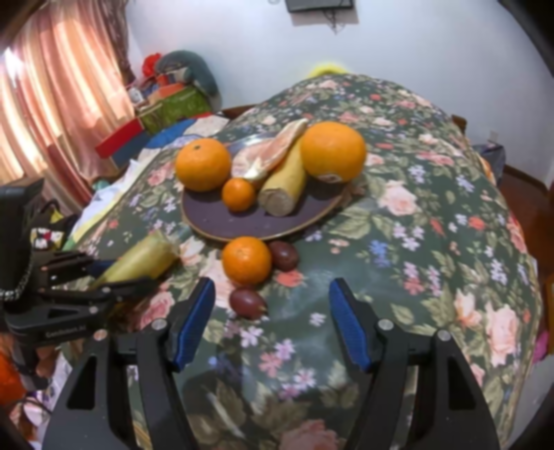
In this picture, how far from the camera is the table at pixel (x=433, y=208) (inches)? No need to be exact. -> 7
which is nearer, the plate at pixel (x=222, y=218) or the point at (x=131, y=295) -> point at (x=131, y=295)
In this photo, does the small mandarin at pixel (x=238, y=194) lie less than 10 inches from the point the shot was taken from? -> Yes.
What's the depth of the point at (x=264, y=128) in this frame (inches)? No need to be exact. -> 17
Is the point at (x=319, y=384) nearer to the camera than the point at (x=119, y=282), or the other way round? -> point at (x=319, y=384)
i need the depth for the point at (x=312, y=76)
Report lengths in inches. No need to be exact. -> 45
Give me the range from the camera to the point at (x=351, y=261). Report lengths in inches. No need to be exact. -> 6
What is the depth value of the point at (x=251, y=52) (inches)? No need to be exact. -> 44
